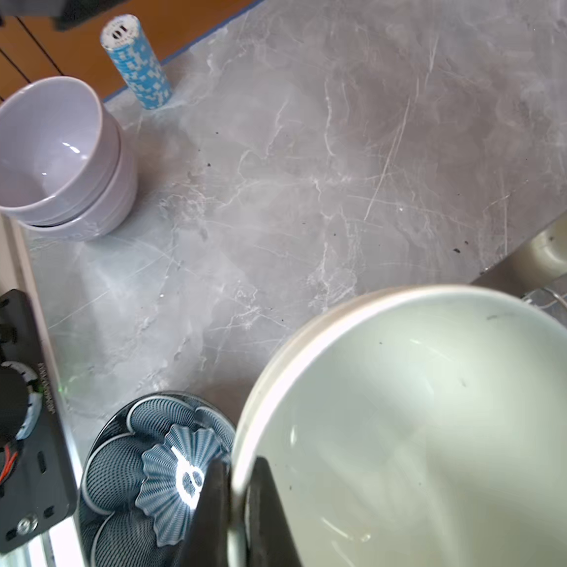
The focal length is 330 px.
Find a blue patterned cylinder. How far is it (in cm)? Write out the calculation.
Location: (126, 45)
Endpoints: (119, 71), (154, 53)
Size in the image = √((154 − 119)² + (71 − 53)²) = 39 px
Real size ≈ 3.7 cm
Distance from the camera = focal length × real size ÷ size in the image = 330 × 3.7 ÷ 39 = 31.3 cm
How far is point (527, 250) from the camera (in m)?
0.156
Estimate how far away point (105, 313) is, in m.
0.301
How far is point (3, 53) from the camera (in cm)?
35.0
